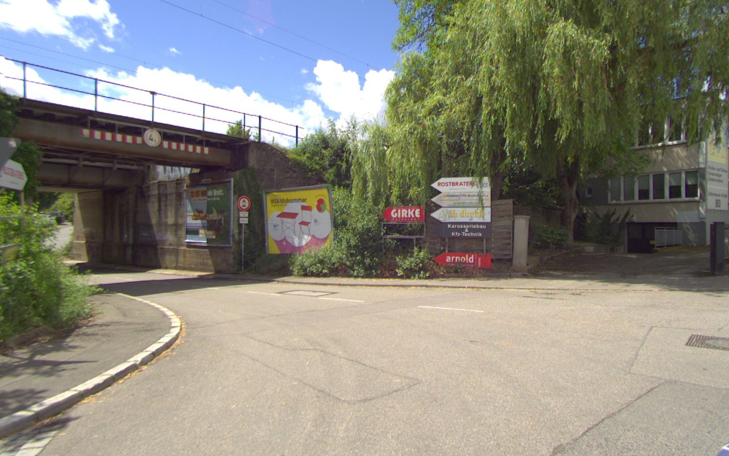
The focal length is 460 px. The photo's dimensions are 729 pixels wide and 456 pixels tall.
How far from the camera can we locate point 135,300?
10.9 meters

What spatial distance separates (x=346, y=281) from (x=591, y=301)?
24.7ft

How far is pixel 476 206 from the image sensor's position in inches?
577

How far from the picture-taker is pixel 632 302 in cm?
908

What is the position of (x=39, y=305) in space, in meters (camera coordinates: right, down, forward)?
(-4.89, 1.12, 7.01)

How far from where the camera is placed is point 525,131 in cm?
1374

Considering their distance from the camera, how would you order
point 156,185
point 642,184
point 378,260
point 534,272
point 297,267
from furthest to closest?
point 642,184
point 156,185
point 297,267
point 378,260
point 534,272

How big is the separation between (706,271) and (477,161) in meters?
7.12

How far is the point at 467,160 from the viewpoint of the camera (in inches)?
611

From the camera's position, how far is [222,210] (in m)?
20.2

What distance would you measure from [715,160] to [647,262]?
13.8m

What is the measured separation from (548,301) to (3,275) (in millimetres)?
9607

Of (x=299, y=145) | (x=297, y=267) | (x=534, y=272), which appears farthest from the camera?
(x=299, y=145)

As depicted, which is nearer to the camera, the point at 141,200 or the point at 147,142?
the point at 147,142

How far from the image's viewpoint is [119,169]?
86.7 feet

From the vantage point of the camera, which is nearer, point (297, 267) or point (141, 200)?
point (297, 267)

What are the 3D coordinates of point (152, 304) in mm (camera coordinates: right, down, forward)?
(-4701, 1635, 10336)

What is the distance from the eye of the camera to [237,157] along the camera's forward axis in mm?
20811

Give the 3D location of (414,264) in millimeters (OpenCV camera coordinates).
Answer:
(1618, 1119, 15044)

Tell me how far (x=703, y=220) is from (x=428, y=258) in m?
19.7

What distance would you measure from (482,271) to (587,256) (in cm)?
690

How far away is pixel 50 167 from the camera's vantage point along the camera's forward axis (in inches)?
936

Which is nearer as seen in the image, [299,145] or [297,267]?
[297,267]
